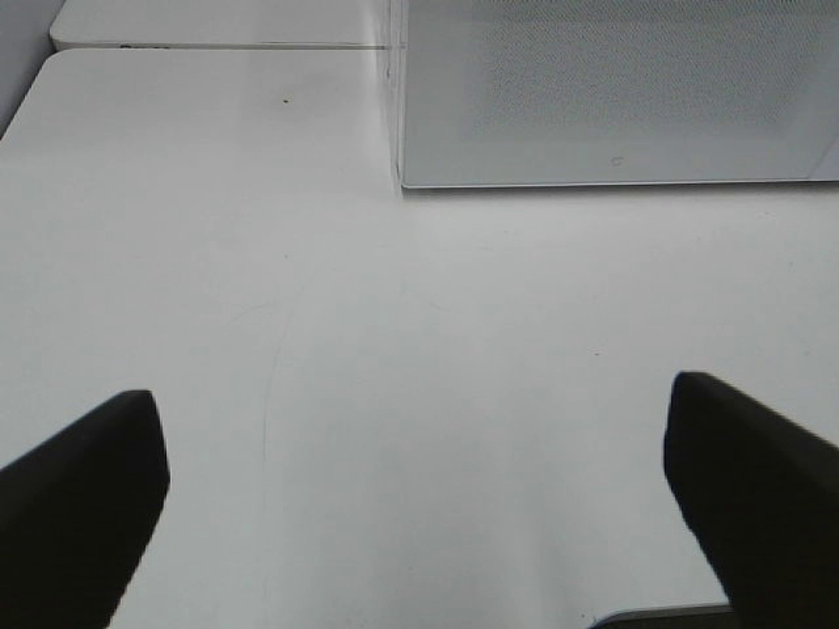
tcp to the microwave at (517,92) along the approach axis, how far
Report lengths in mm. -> 399 millimetres.
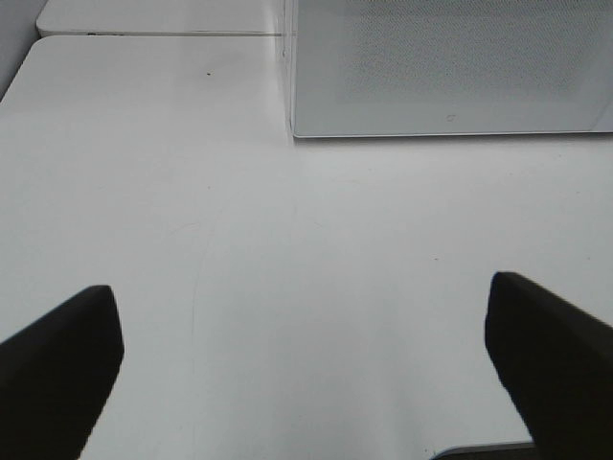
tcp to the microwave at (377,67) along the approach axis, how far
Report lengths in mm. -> 399 millimetres.
